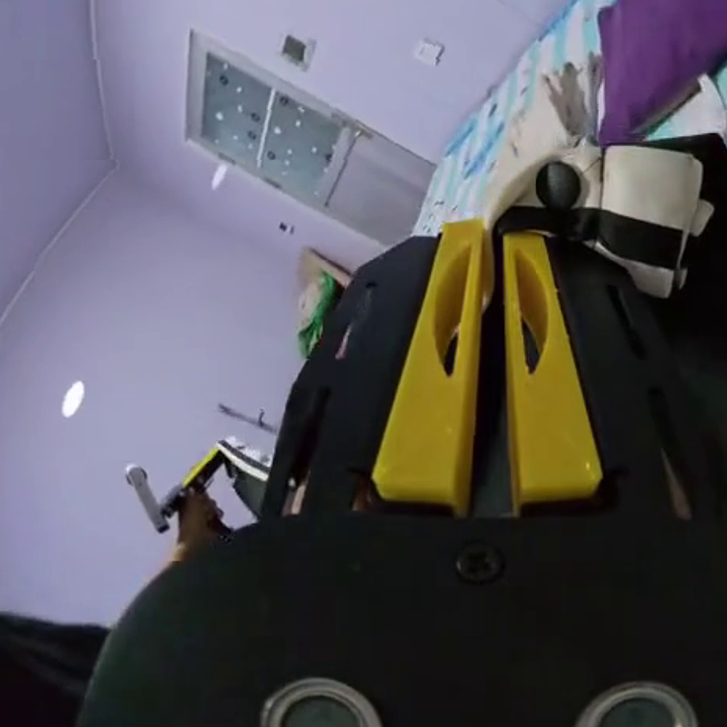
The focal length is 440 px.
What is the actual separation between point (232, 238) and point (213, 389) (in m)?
1.025

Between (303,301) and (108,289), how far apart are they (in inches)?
50.89

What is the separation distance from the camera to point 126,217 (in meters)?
2.824

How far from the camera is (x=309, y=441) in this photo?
7.9 cm

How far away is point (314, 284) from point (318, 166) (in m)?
0.889

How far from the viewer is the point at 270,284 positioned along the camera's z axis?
299.2cm

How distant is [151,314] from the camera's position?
9.026 feet

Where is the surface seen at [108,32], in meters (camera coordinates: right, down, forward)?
(-1.452, -1.497, 1.705)

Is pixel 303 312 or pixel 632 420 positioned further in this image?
pixel 303 312

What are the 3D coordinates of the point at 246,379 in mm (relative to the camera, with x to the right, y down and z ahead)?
(-723, 122, 2809)

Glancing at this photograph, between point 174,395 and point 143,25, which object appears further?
point 174,395

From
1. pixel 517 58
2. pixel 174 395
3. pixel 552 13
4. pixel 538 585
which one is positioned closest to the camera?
pixel 538 585

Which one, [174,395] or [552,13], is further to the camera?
[174,395]

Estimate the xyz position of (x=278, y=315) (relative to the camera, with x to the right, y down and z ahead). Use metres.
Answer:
(-0.565, -0.293, 2.953)

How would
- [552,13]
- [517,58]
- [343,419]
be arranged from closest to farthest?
[343,419] < [552,13] < [517,58]

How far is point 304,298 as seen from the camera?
2.848 metres

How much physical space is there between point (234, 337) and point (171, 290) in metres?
0.516

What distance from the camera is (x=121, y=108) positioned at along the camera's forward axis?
2257mm

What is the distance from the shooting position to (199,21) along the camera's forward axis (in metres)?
1.462

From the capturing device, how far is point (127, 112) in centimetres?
225.9

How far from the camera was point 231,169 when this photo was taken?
234.4cm

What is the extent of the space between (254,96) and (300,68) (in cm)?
34.5

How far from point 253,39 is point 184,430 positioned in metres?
2.110
